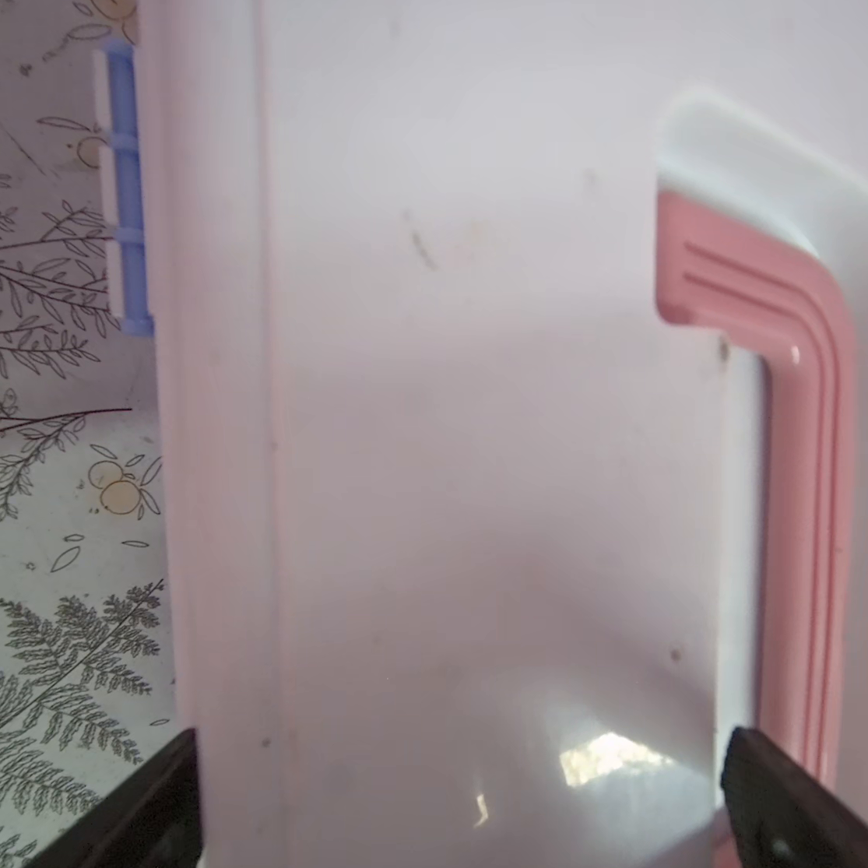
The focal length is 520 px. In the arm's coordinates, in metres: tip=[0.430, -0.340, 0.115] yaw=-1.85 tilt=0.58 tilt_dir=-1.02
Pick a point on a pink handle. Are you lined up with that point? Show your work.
Pink handle: at (737, 281)
Going straight down, the gripper lands at: (352, 590)
Gap right in the picture ≈ 0.036 m
Gap up in the picture ≈ 0.077 m
Picture right, in the arm's axes = (cos(yaw), sin(yaw)) = (cos(-1.85), sin(-1.85)) = (-0.276, -0.961)
Picture up, in the arm's axes = (-sin(yaw), cos(yaw)) = (0.961, -0.276)
Move = gap right · picture right + gap up · picture up = 0.036 · (-0.276, -0.961) + 0.077 · (0.961, -0.276) = (0.064, -0.056) m
Target = tip + move = (0.430, -0.340) + (0.064, -0.056) = (0.494, -0.396) m
Length of the move = √(0.064² + (-0.056)²) = 0.085 m
Lined up (within 0.02 m)? 0.085 ≥ 0.02, so no
